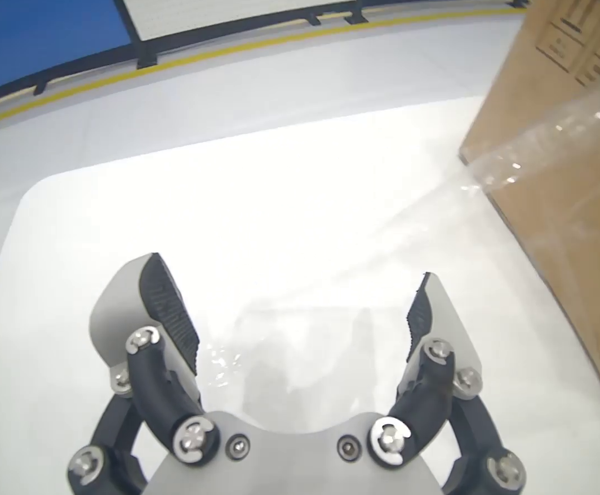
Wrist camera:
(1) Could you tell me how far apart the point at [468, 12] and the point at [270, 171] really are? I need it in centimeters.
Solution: 272.1 cm
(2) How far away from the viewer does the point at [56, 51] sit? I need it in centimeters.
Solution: 149.3 cm
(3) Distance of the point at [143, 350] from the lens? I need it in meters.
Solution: 0.069 m
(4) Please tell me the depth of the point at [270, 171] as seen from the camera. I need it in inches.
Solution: 10.3 in
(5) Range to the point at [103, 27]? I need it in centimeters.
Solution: 149.3 cm
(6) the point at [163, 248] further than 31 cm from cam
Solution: No
